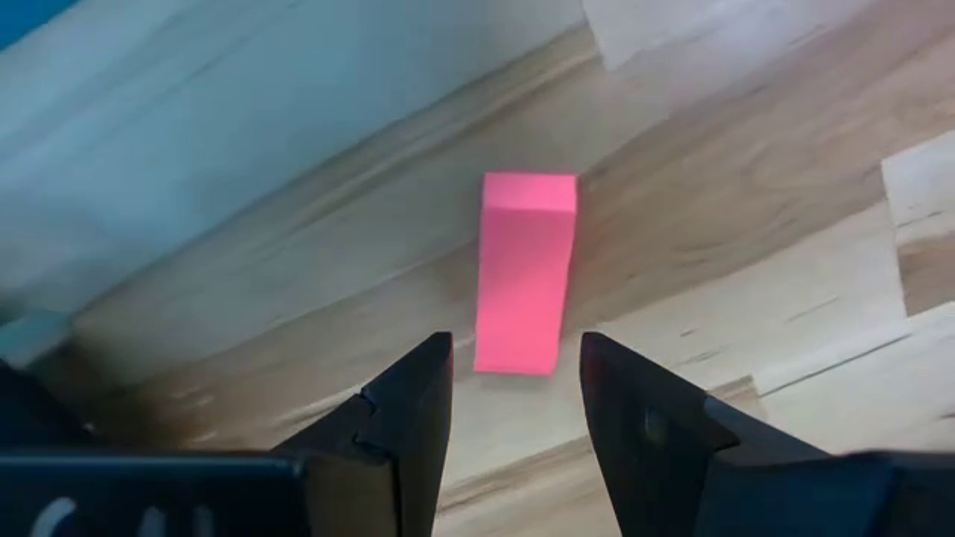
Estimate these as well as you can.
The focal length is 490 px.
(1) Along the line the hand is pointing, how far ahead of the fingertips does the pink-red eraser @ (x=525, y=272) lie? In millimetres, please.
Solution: 12mm
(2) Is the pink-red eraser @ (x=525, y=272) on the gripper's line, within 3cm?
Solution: yes
